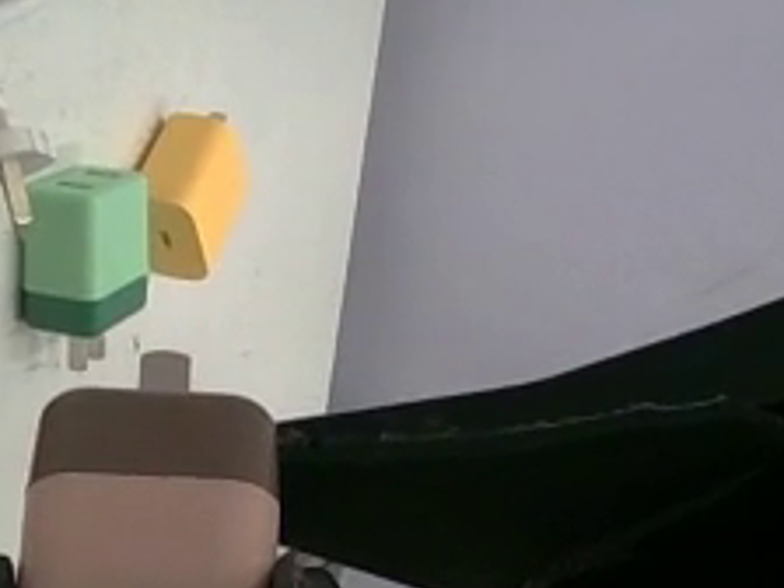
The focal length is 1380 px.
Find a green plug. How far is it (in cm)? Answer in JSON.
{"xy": [78, 243], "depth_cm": 41.0}
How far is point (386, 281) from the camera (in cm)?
80.5
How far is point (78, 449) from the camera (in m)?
0.15
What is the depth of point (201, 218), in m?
0.48
